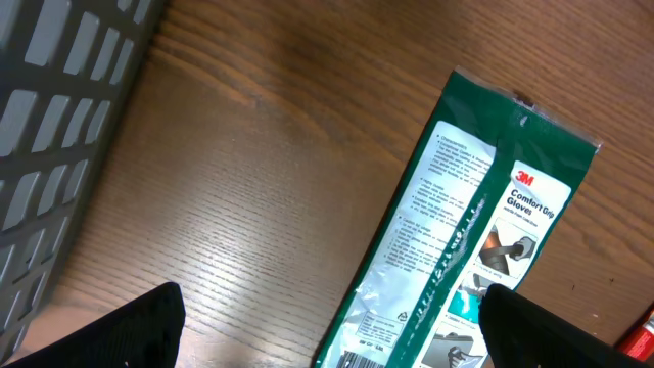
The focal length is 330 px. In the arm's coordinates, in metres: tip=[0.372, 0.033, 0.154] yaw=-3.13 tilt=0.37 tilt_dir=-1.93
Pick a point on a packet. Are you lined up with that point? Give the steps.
Packet: pixel (498, 165)
Going straight down, the gripper lands at: (298, 205)
Offset right in the image ≈ 0.155 m
Offset up in the image ≈ 0.033 m
Image right, in the arm's axes = (cos(yaw), sin(yaw)) = (cos(-3.13), sin(-3.13)) = (-1.000, -0.012)
Image up, in the arm's axes = (-sin(yaw), cos(yaw)) = (0.012, -1.000)
Move = offset right · image right + offset up · image up = 0.155 · (-1.000, -0.012) + 0.033 · (0.012, -1.000) = (-0.155, -0.035) m
New position = tip + move = (0.372, 0.033) + (-0.155, -0.035) = (0.217, -0.002) m
Length of the move = √((-0.155)² + (-0.035)²) = 0.159 m
Lined up (within 0.02 m)? 0.159 ≥ 0.02, so no
